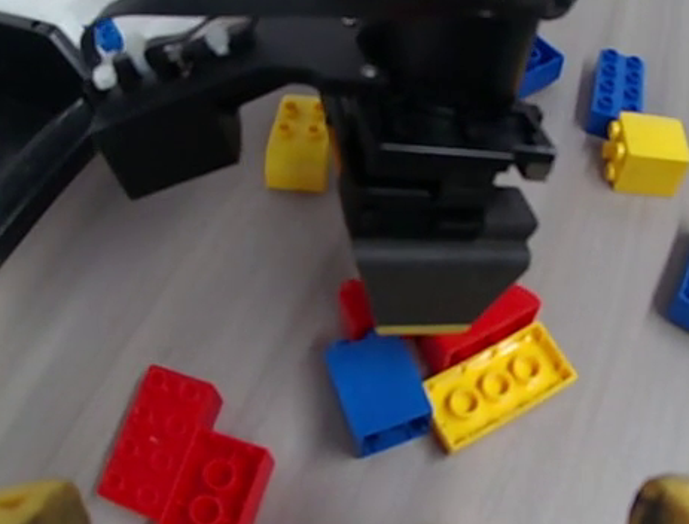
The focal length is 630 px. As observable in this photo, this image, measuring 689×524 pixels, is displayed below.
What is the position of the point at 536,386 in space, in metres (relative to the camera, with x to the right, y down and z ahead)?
(0.083, 0.054, 0.256)

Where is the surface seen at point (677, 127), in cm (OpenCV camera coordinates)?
(18.6, -7.3, 30.2)

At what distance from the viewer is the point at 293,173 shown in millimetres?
321

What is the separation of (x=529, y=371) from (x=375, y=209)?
125mm

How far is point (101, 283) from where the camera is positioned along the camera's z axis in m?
0.302

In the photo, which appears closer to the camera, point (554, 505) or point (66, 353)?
point (554, 505)

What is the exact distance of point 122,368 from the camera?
0.276m

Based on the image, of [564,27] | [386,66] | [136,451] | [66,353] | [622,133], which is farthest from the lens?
[564,27]

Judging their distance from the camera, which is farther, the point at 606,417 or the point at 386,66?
the point at 606,417

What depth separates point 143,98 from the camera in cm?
17.9

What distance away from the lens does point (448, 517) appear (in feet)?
0.772

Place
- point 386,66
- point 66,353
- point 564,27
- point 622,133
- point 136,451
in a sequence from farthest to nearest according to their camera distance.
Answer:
point 564,27 > point 622,133 > point 66,353 > point 136,451 > point 386,66

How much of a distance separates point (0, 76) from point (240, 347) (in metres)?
0.269

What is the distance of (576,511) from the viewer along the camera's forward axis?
0.232 meters

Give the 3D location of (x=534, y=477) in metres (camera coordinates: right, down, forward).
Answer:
(0.080, 0.091, 0.241)

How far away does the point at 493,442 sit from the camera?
0.251 meters

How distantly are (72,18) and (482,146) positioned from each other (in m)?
0.401

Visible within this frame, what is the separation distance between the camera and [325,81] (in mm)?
175

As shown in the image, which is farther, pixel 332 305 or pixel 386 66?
pixel 332 305

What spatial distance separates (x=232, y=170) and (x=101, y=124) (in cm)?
16.2

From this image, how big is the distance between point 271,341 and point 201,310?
0.038 m

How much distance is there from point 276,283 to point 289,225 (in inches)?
1.35

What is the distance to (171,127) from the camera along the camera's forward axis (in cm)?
17.9
